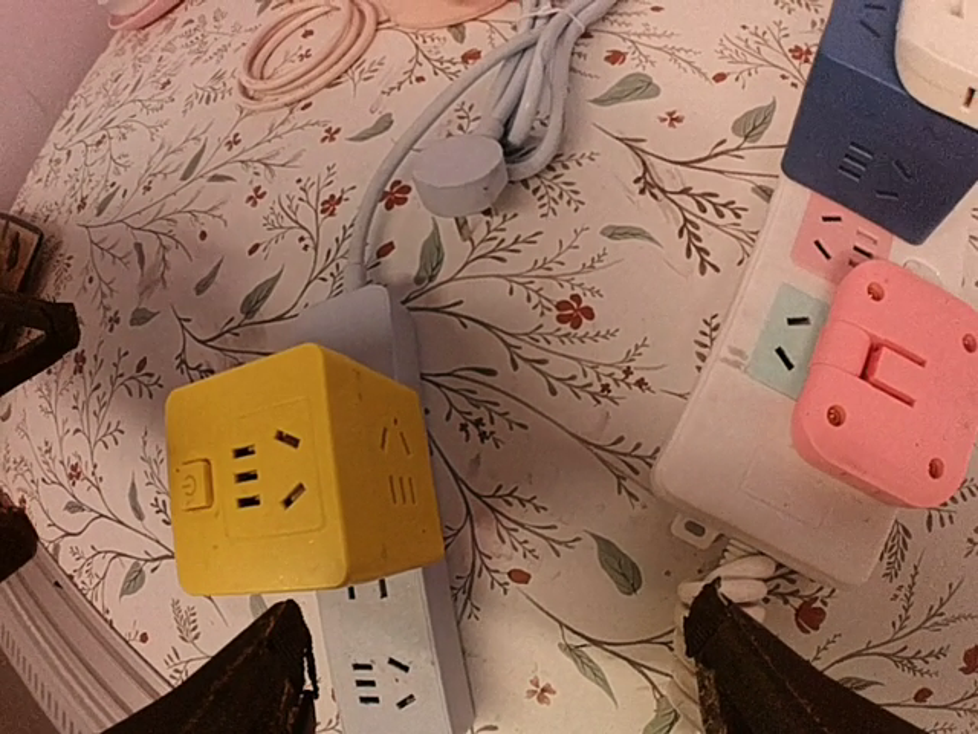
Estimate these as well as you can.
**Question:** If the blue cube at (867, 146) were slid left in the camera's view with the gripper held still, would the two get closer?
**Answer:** Yes.

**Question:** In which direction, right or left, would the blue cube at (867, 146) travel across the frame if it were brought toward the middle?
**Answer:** Left.

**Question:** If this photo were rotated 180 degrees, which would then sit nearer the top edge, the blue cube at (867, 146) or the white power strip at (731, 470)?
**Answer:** The white power strip.

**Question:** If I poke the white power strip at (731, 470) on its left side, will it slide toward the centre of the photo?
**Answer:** No.

